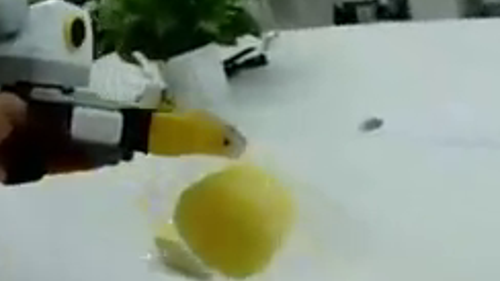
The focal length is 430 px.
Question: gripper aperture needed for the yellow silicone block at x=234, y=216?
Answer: approximately 7.2 cm

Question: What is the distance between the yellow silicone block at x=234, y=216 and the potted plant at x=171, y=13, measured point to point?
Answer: approximately 67.0 cm

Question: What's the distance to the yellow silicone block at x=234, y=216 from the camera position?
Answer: approximately 28.0 cm

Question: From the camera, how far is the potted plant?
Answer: approximately 87.0 cm

